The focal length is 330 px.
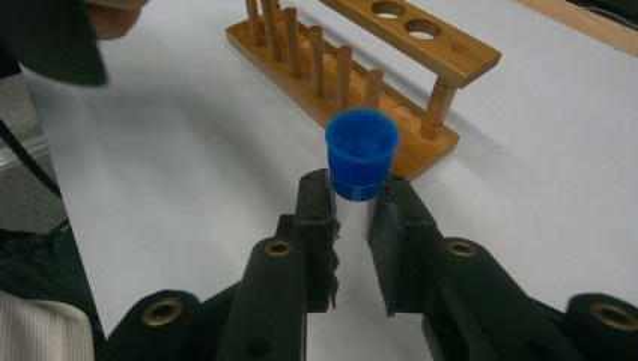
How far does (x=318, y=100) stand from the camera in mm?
269

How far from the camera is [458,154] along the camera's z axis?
25.5 centimetres

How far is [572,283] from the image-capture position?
19.7cm

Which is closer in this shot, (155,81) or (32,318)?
(32,318)

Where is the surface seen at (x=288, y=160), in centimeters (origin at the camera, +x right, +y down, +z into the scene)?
(-2.3, -1.5, 25.3)

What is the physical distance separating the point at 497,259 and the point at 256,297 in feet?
0.65

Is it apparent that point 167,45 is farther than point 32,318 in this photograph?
Yes

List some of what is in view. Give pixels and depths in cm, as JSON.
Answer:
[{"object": "white mat", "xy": [187, 173], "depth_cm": 24.6}]

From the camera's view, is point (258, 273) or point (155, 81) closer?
point (258, 273)

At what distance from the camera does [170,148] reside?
0.855 feet

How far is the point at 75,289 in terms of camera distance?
255mm

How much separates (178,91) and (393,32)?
202 millimetres

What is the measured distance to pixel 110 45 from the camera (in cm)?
34.3

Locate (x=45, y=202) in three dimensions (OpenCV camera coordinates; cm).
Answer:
(-82.8, 6.8, 98.6)

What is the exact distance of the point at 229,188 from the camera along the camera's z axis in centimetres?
23.8

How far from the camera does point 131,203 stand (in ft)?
0.76

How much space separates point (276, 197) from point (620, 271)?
0.22m

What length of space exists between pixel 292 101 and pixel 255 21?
79 millimetres
